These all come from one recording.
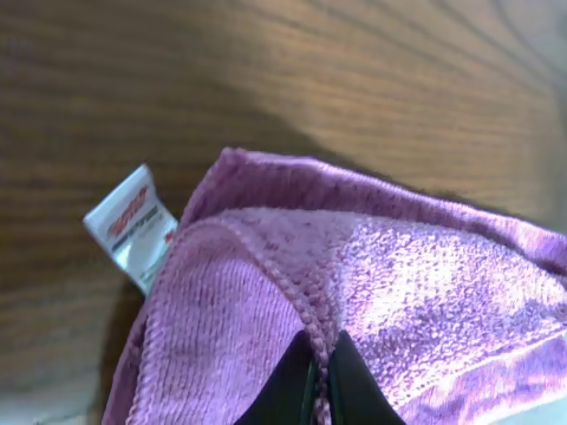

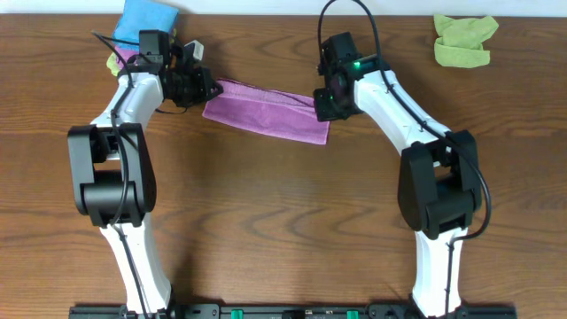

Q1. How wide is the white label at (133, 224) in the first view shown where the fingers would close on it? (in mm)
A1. ~23mm

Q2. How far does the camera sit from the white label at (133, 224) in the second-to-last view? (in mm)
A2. ~116mm

